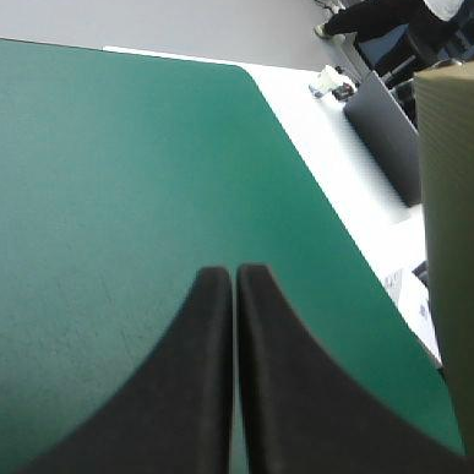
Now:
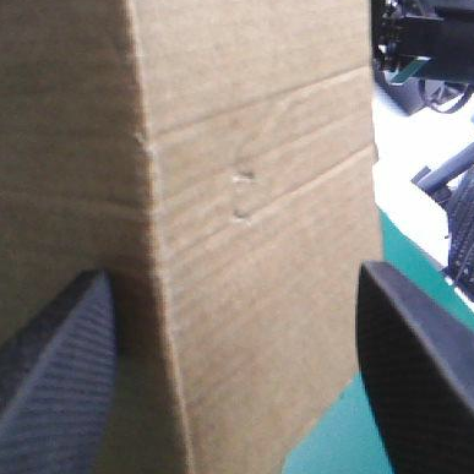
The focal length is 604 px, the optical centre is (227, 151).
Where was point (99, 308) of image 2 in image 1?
on the gripper
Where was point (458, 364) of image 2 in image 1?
on the gripper
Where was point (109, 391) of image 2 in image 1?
on the gripper
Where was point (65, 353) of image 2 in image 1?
on the gripper
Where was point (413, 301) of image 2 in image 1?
on the gripper
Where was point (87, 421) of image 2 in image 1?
on the gripper
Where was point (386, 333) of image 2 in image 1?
on the gripper
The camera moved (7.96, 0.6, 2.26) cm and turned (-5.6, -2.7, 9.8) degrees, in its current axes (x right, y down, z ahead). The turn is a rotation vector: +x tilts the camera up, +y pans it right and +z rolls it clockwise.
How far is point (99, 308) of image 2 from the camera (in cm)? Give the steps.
In image 1: it moves with the camera, so can't triangulate
Depth: about 10.7 cm
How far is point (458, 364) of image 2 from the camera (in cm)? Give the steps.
In image 1: it moves with the camera, so can't triangulate
Depth: about 8.0 cm
